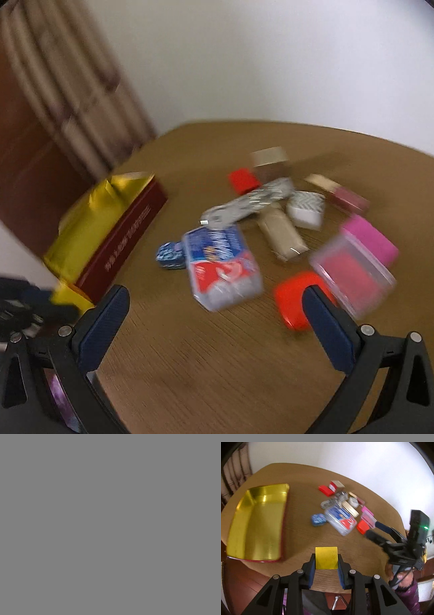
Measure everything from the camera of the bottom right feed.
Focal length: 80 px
Operator: Find the distance between the round wooden table at pixel x=303, y=538 and the camera.
A. 11.6 cm B. 6.3 cm C. 21.4 cm D. 39.5 cm
Robot: C.
Operator: depth check: the flat yellow block at pixel x=326, y=561 beyond the red box at pixel x=325, y=490?
A. No B. Yes
Robot: A.
Operator: Determine whether pixel x=267, y=531 is located at a distance greater than 8 cm from the camera.
A. No B. Yes
Robot: B.
Operator: How far is the orange-red case at pixel x=362, y=525 from the round wooden table at pixel x=303, y=538?
A. 10.3 cm B. 19.9 cm
Robot: B.
Operator: The flat yellow block at pixel x=326, y=561 to the red box at pixel x=325, y=490, how far?
A. 43.2 cm B. 18.4 cm C. 12.0 cm D. 28.2 cm
Robot: D.
Operator: What's the z-distance of the orange-red case at pixel x=362, y=525 from the camera?
A. 12.4 cm B. 57.6 cm C. 26.7 cm D. 5.8 cm
Robot: C.
Operator: Tell me the distance from the viewpoint to pixel x=341, y=503.
A. 13.2 cm B. 27.6 cm
Robot: B.
Operator: Check which of pixel x=297, y=586 and pixel x=346, y=514 is farther from the camera.
A. pixel x=346, y=514 B. pixel x=297, y=586
Robot: A.
